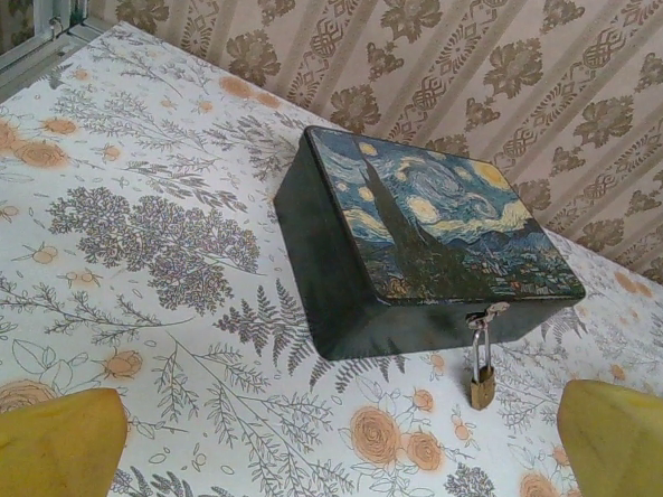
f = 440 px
> If you were moving the thin silvery shackle at (488, 352) instead, would you move it right or left, as the camera sees it, to put it dead centre?
A: right B: left
B
> For someone behind the camera facing the same way, is the swirling blue-and-yellow night sky at (442, 187) on their right-hand side?
A: no B: yes
B
> Imagine wiping the image blank with a sideways stroke beginning at the right border. Does the thin silvery shackle at (488, 352) vanish ahead of the centre point?
A: no B: yes
B
> Facing the same way as the lens, would the swirling blue-and-yellow night sky at (442, 187) be off to your right or left?
A: right B: left
A
